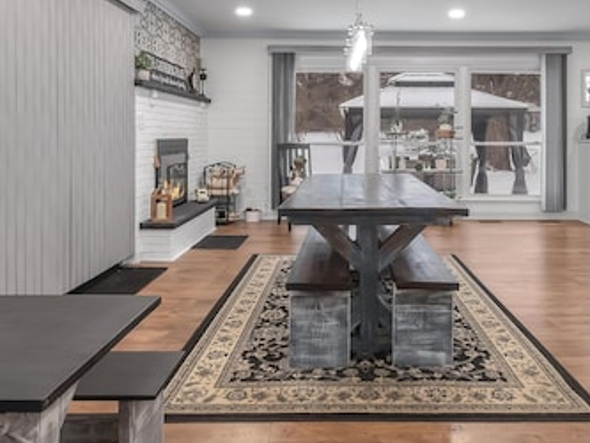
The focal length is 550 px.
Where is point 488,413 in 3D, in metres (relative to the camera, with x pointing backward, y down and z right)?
(-2.15, 0.74, 0.75)

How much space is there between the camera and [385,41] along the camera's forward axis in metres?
6.85

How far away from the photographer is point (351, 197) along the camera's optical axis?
9.22ft

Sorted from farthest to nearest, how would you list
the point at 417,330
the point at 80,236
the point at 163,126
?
the point at 163,126 > the point at 80,236 > the point at 417,330

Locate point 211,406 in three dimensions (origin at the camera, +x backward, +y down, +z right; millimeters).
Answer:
(-2312, 719, -316)

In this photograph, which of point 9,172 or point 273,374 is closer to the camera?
point 273,374

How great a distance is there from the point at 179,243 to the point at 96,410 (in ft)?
9.49

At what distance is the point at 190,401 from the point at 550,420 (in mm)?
1403

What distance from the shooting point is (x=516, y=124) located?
7.25 m

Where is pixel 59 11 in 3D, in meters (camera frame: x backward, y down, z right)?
(-3.52, -1.33, -1.47)

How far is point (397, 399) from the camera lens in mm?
2301

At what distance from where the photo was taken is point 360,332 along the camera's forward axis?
9.30 feet

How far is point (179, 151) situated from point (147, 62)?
1.28 metres

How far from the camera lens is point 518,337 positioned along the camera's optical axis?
2916 millimetres

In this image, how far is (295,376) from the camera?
2.57 meters

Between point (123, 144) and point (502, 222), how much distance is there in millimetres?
4799

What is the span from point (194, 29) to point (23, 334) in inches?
230

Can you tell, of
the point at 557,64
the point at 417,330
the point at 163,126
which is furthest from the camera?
the point at 557,64

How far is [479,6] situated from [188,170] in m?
3.68

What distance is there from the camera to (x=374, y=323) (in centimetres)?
278

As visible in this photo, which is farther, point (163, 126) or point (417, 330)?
point (163, 126)

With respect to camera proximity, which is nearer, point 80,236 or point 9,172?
point 9,172

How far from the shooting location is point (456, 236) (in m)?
6.05
